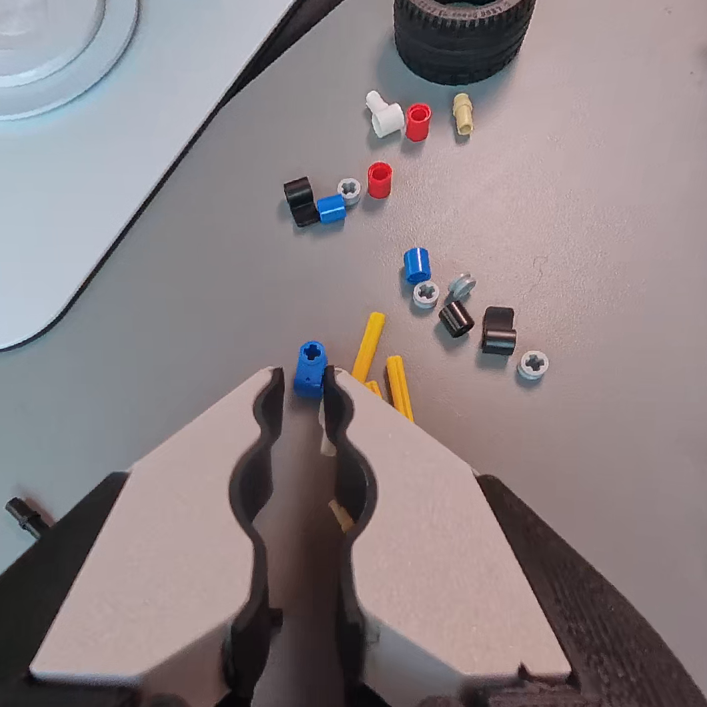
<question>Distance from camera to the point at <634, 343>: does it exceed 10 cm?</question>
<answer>Yes.</answer>
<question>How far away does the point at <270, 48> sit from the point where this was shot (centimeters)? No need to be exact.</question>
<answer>21 cm.</answer>
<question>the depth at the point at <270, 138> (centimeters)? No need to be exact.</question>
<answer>19 cm.</answer>
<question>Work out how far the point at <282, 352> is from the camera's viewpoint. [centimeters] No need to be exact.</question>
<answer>16 cm.</answer>
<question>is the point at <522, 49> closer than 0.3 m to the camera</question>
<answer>Yes.</answer>
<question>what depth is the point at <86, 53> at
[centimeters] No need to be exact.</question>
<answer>20 cm.</answer>
